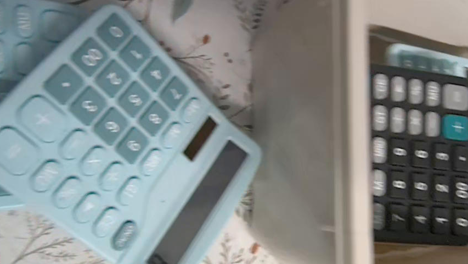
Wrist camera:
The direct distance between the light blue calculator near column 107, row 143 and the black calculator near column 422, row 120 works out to 213 mm.
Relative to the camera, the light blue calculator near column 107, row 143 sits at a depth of 224 mm.
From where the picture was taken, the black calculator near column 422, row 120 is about 265 mm away.
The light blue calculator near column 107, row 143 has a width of 145 mm.
